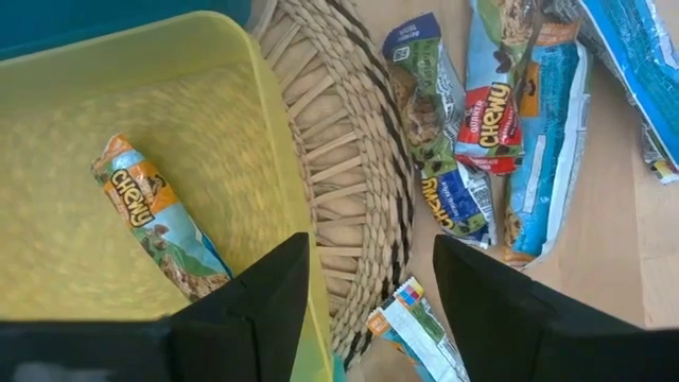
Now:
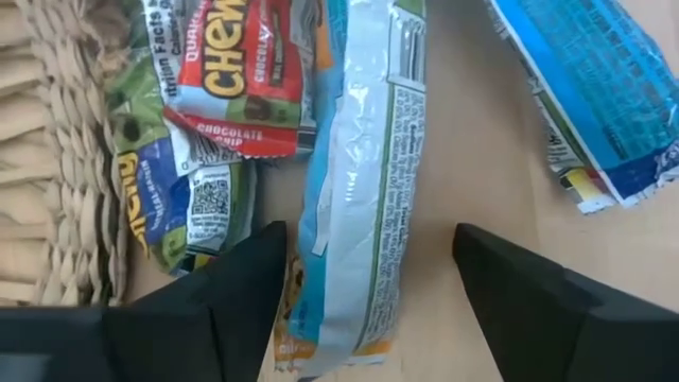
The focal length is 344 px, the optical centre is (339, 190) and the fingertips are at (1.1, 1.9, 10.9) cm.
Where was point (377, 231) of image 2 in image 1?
[565, 200]
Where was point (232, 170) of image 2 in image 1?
[486, 181]
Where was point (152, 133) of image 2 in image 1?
[447, 167]
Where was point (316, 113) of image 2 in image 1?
[524, 145]
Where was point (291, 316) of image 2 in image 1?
[515, 242]
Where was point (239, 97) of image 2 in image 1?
[495, 146]
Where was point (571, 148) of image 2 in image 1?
[661, 154]
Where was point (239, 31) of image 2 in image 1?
[500, 116]
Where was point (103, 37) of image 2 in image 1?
[420, 121]
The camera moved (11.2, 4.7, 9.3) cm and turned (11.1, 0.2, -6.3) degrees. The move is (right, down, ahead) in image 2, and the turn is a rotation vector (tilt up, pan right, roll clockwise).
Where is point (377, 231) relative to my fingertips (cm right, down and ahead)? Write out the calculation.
Match in image 1: (565, 200)
Lens distortion: small
Without the rotation = (565, 200) rotated by (-11.1, -0.2, 6.3) degrees = (564, 294)
Disparity in x = 564 - 377 = 187 px
Pixels from centre = 564 - 339 = 225 px
Depth = (focal length * move right - pixels from centre * move ahead) / disparity = (344 * 11.2 - 225 * 9.3) / 187 = (3852.8 - 2092.5) / 187 = 1760.3 / 187 = 9.4 cm
Right of the camera = (x - centre x) * depth / focal length = (377 - 339) * 9.4 / 344 = 1.0 cm
Down from the camera = (y - centre y) * depth / focal length = (231 - 190) * 9.4 / 344 = 1.1 cm
Offset = (right, down, depth) - fingertips = (1.0, 1.1, 9.4) - (1.1, 1.9, 10.9) = (-0.1, -0.8, -1.5) cm
Between the fingers? maybe
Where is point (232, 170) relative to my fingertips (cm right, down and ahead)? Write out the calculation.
Match in image 1: (486, 181)
Lens distortion: small
Without the rotation = (486, 181) rotated by (-11.1, -0.2, 6.3) degrees = (484, 265)
Disparity in x = 484 - 232 = 252 px
Pixels from centre = 484 - 339 = 145 px
Depth = (focal length * move right - pixels from centre * move ahead) / disparity = (344 * 11.2 - 145 * 9.3) / 252 = (3852.8 - 1348.5) / 252 = 2504.3 / 252 = 9.9 cm
Right of the camera = (x - centre x) * depth / focal length = (232 - 339) * 9.9 / 344 = -3.1 cm
Down from the camera = (y - centre y) * depth / focal length = (170 - 190) * 9.9 / 344 = -0.6 cm
Offset = (right, down, depth) - fingertips = (-3.1, -0.6, 9.9) - (1.1, 1.9, 10.9) = (-4.2, -2.5, -1.0) cm
Between the fingers? no
